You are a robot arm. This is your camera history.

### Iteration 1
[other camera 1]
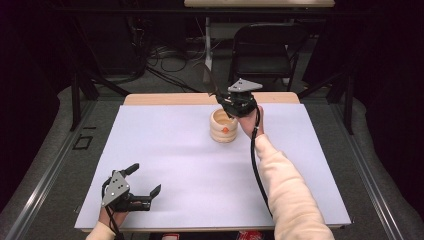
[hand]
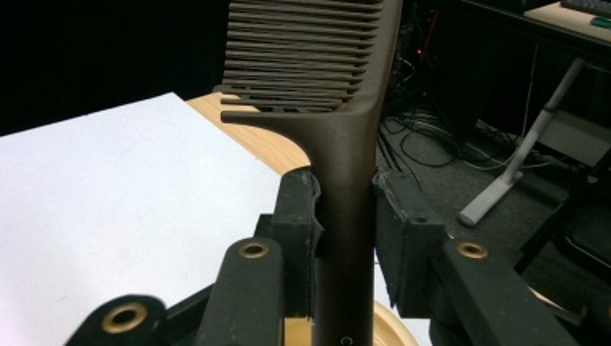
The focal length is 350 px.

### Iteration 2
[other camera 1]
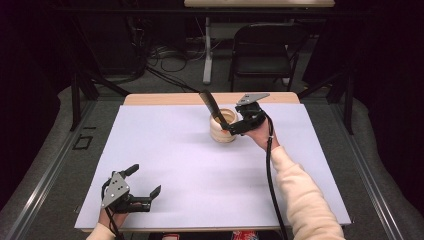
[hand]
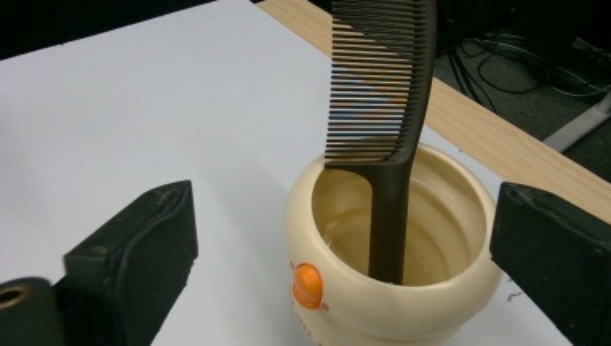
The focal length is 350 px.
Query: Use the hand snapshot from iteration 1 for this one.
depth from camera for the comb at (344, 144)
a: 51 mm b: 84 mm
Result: b
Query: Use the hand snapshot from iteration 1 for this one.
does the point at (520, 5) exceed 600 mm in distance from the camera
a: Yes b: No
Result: a
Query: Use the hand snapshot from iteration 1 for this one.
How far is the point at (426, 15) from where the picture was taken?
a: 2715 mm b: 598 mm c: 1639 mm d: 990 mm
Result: c
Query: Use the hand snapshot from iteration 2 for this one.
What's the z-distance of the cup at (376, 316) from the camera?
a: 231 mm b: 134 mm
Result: b
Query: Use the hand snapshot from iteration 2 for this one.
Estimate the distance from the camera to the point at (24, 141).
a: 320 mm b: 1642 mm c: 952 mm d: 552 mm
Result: a
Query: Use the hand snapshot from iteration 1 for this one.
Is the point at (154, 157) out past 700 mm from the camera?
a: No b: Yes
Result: a
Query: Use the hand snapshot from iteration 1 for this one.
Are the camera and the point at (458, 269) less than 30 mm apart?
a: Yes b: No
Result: b
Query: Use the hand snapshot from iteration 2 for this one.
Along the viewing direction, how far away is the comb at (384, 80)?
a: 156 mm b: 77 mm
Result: a
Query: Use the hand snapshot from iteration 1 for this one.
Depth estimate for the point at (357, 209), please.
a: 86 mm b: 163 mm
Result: a
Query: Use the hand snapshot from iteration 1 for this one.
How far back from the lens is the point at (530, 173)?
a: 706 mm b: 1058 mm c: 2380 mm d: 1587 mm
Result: d
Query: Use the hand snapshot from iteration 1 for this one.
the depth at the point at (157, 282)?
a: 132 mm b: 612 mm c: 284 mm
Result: c
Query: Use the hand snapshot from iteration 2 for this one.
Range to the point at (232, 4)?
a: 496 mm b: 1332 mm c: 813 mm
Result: a
